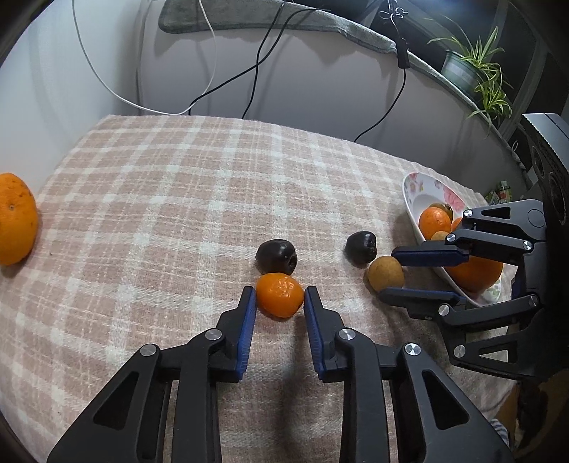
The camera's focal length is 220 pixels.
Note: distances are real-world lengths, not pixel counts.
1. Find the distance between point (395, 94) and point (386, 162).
22.2 cm.
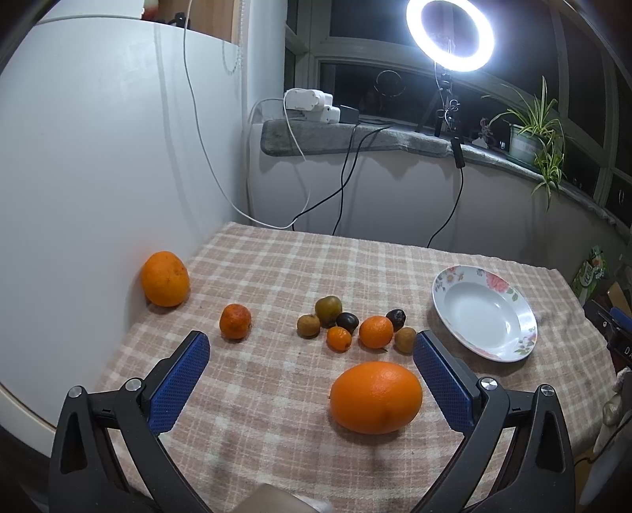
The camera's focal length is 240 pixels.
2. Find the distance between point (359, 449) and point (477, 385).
15.3 cm.
